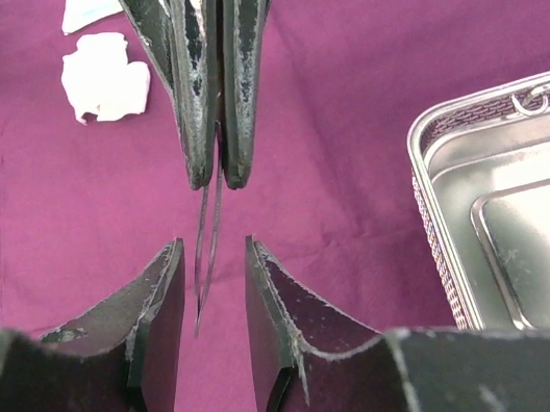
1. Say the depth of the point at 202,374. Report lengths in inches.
12.4
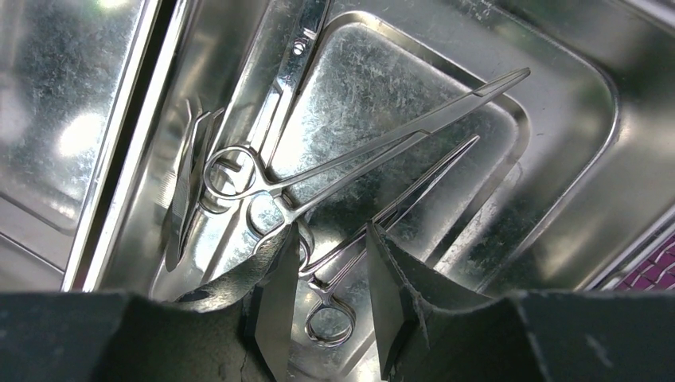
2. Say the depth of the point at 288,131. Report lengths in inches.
6.0
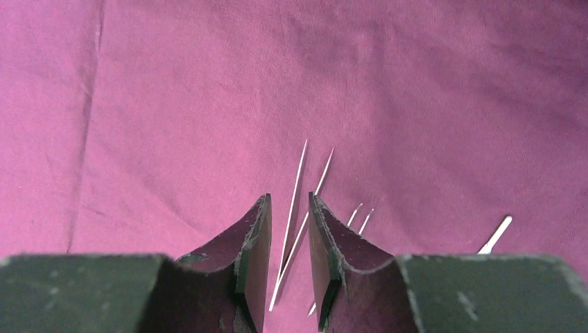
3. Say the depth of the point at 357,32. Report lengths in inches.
6.6
